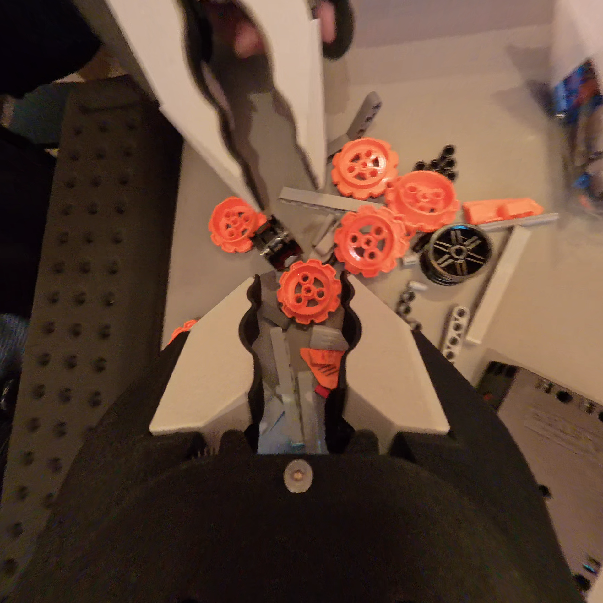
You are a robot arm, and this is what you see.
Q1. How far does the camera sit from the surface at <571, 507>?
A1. approximately 4 inches

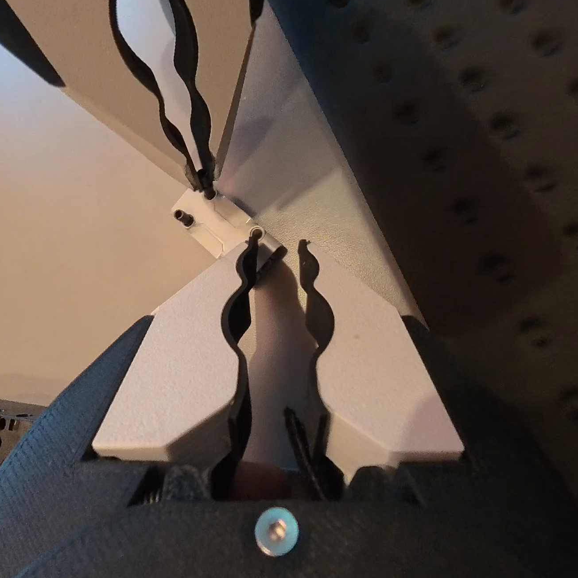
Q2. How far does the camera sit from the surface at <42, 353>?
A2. approximately 7 inches

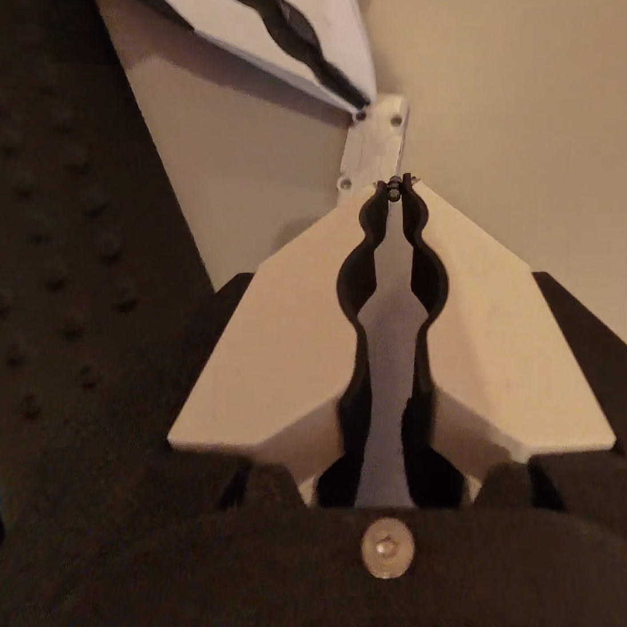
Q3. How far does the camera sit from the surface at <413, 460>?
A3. approximately 8 inches

